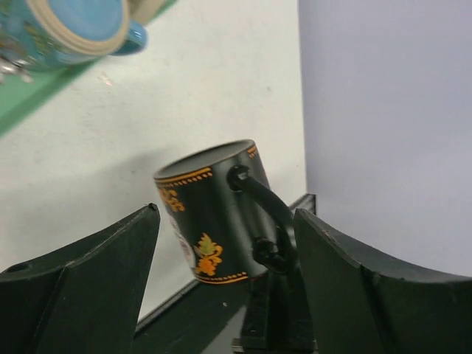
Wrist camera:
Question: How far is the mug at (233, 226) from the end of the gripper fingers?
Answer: 9.5 cm, roughly.

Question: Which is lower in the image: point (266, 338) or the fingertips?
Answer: Point (266, 338) is lower in the image.

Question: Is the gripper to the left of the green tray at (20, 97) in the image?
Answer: No

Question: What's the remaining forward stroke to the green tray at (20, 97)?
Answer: About 16.5 cm.

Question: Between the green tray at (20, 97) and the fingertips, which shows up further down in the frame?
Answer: The fingertips are further down in the frame.

